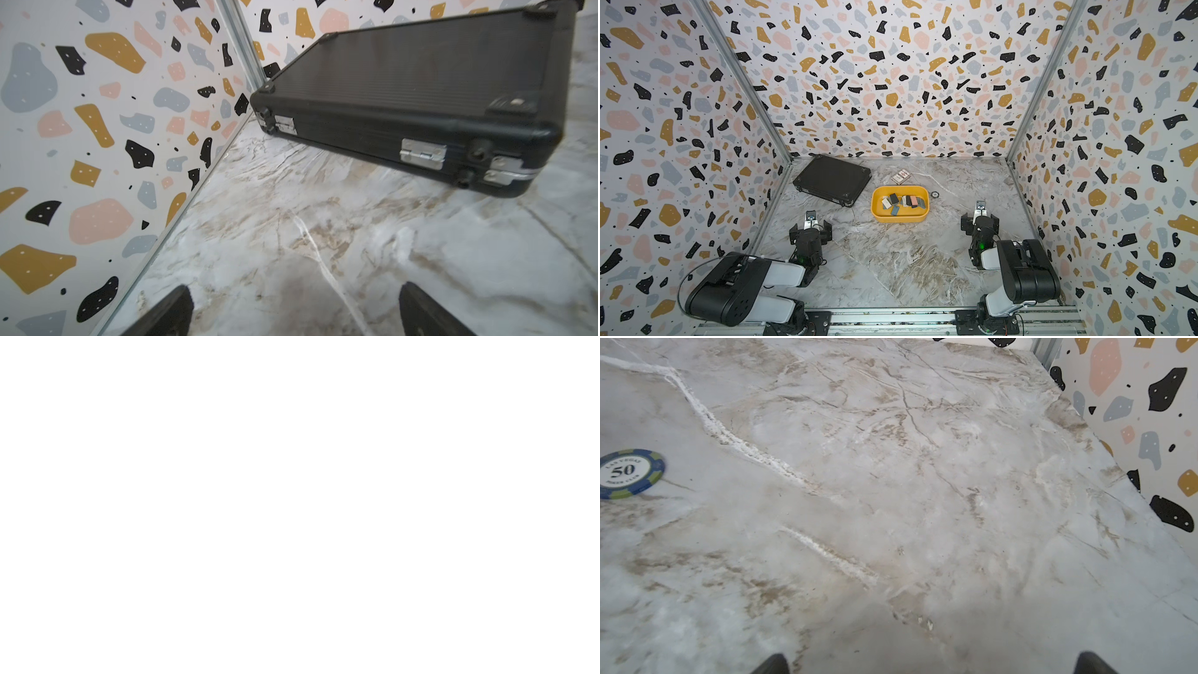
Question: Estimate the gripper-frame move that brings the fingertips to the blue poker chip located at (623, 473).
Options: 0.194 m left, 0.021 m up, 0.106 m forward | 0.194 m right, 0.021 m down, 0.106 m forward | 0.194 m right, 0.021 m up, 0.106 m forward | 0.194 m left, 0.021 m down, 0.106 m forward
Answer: 0.194 m left, 0.021 m up, 0.106 m forward

